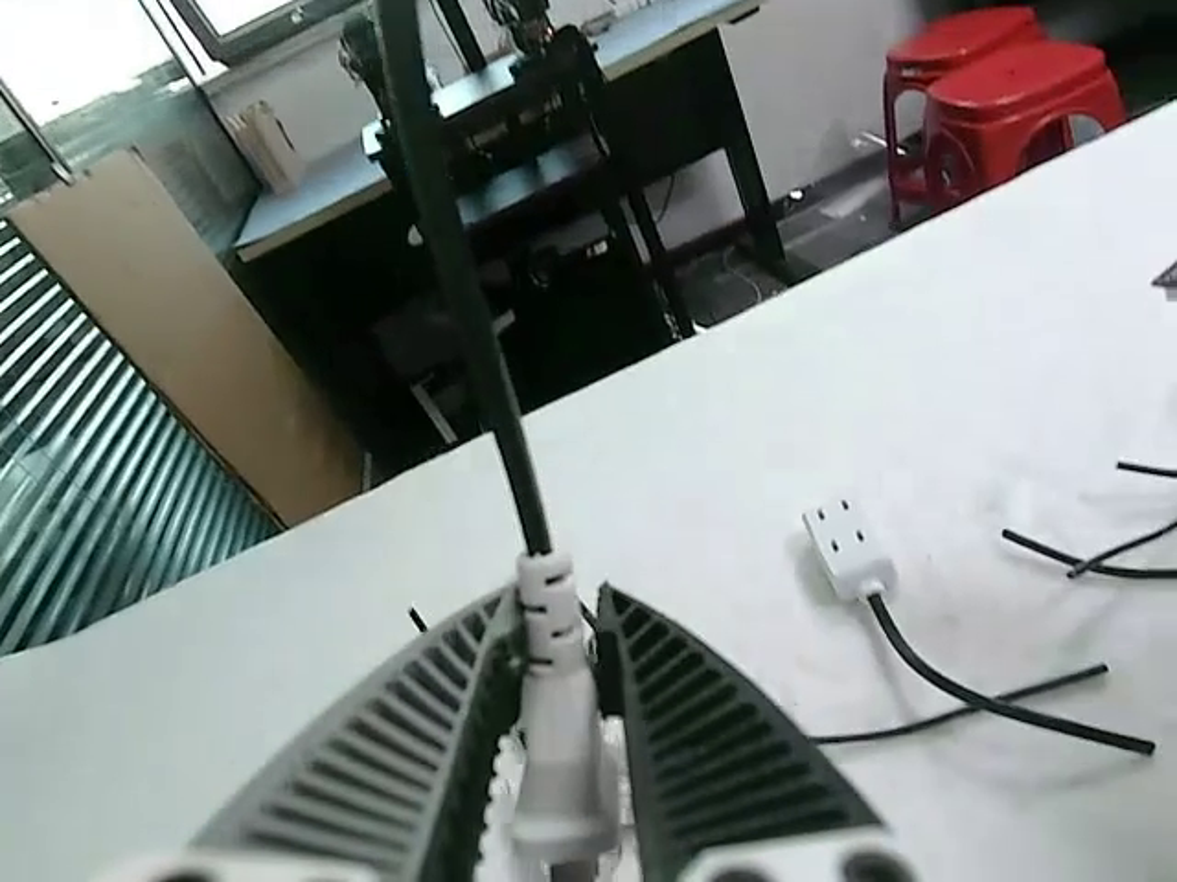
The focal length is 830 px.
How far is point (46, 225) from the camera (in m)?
0.983
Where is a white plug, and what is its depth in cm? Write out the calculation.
Pixel: (856, 565)
Edges: (822, 562), (875, 536)
Apparent span = √((875 - 822)² + (562 - 536)²) = 59 px
Physical span ≈ 2.6 cm
Distance = focal length × physical span / apparent span = 830 × 2.6 / 59 = 36.6 cm
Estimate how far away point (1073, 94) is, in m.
1.419
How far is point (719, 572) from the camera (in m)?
0.402
